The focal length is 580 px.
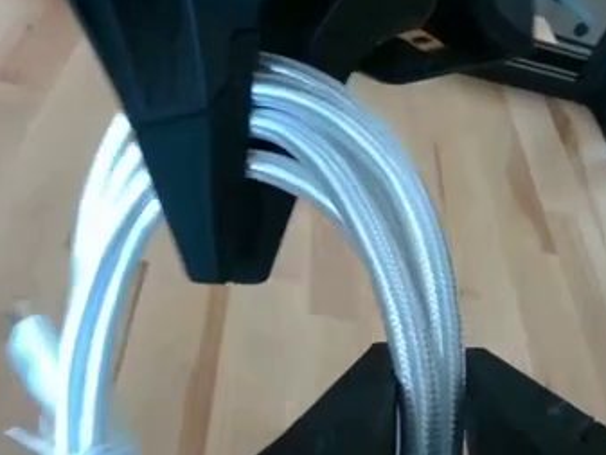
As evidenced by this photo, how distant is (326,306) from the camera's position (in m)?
0.322

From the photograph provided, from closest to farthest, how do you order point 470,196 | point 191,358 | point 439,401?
point 439,401 < point 191,358 < point 470,196

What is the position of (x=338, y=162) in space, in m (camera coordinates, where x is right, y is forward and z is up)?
(0.007, 0.106, 0.012)

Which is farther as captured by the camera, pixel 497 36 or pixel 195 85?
pixel 497 36

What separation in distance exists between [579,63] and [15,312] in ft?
1.739

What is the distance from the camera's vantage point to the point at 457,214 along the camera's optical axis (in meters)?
0.399

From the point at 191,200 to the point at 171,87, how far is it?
2.1 centimetres

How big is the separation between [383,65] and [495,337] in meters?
0.192

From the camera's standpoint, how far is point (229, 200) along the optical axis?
118 mm

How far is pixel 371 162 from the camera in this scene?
0.104m

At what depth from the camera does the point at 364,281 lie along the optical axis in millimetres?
341

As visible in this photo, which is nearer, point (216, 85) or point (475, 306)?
point (216, 85)

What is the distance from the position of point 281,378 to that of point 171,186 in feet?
0.615

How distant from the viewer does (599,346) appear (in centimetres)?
34.0

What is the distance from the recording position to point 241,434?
0.865ft

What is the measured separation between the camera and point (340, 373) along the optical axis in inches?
11.63

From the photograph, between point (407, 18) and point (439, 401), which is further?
point (407, 18)

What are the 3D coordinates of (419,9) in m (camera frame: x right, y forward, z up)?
(0.027, 0.136, 0.050)

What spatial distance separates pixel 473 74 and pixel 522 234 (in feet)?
0.664

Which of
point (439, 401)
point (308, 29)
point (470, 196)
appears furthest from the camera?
point (470, 196)

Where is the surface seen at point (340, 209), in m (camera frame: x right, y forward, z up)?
(0.007, 0.104, 0.003)

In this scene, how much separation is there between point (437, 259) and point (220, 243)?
0.045 metres

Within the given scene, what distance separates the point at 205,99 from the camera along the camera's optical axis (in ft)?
0.366
